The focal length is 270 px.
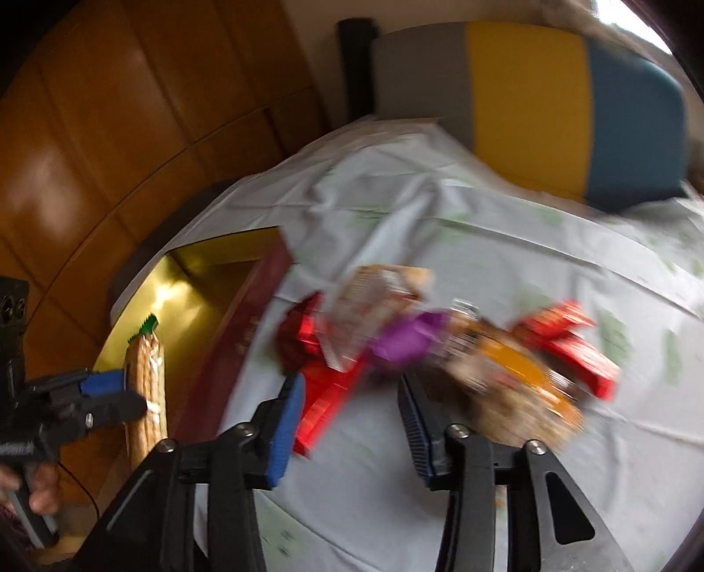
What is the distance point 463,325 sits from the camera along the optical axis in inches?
7.07

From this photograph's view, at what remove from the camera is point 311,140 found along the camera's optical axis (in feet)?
3.971

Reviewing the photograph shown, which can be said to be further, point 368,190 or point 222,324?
point 368,190

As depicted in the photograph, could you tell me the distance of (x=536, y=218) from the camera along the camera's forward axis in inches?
10.66

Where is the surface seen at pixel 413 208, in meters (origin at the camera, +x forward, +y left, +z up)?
(0.330, -0.084, 0.129)

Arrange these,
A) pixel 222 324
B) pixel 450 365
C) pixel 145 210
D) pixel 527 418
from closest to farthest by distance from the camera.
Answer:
pixel 527 418 → pixel 450 365 → pixel 222 324 → pixel 145 210

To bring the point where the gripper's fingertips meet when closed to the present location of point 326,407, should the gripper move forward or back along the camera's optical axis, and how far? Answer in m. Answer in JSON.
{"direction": "forward", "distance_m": 0.063}

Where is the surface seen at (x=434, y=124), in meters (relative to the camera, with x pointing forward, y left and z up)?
(0.642, -0.252, 0.544)

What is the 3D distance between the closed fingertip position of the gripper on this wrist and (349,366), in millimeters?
73

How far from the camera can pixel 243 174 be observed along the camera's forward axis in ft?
3.301

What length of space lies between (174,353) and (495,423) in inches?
13.89

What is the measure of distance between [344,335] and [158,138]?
3.357 ft

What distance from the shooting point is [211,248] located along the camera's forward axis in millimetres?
368

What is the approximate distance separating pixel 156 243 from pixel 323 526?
0.806m

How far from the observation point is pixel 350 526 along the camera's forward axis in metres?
0.141

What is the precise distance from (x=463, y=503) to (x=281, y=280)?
29.0cm

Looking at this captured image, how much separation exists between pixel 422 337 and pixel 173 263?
1.475ft

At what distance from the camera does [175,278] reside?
0.420 meters

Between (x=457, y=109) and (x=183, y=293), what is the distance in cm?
88.8

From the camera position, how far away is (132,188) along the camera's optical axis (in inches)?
25.31

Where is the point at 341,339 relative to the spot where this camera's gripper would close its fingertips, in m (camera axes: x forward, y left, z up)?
(0.083, 0.008, 0.011)

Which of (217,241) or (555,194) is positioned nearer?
(217,241)

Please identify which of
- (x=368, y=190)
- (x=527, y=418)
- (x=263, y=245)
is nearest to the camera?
(x=527, y=418)

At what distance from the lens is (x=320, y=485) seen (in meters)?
0.164

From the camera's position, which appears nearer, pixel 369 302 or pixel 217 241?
pixel 369 302

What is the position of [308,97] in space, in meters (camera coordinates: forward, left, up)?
(1.084, 0.214, 1.091)

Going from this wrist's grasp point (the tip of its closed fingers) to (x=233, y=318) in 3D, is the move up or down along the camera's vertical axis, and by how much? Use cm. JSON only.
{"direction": "up", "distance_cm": 2.6}
